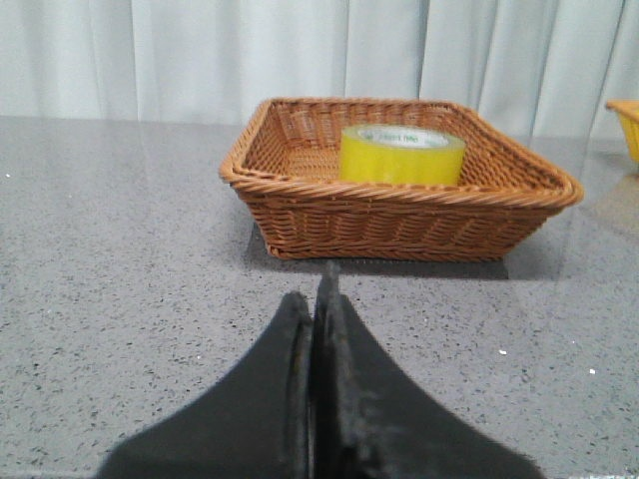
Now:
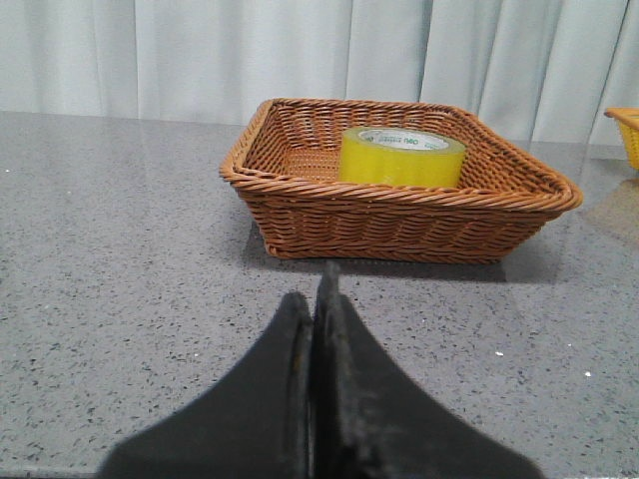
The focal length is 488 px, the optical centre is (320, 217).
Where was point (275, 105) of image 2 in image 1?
[274, 104]
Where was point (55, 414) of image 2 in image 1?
[58, 418]
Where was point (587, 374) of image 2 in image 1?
[591, 372]
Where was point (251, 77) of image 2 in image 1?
[250, 76]
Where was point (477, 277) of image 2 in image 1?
[479, 275]
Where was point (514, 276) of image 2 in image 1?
[517, 274]
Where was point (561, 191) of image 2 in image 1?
[562, 186]
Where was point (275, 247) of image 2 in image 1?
[276, 248]
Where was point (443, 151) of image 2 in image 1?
[443, 148]
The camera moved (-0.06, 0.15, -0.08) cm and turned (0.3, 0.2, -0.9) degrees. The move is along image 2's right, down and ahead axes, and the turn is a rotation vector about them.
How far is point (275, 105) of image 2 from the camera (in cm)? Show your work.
In image 1: (274, 104)
Lens distortion: small
With the camera's turn undone = (274, 104) rotated by (-0.3, -0.2, 0.9) degrees = (274, 106)
Shift in x = 274 - 275 = -1 px, too small to triangulate
Depth by eye ≈ 59.1 cm
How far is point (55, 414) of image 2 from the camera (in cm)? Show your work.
In image 1: (58, 418)
Lens distortion: small
With the camera's turn undone = (58, 418) rotated by (-0.3, -0.2, 0.9) degrees = (52, 417)
Shift in x = 52 - 55 = -3 px, too small to triangulate
Depth by eye ≈ 21.0 cm
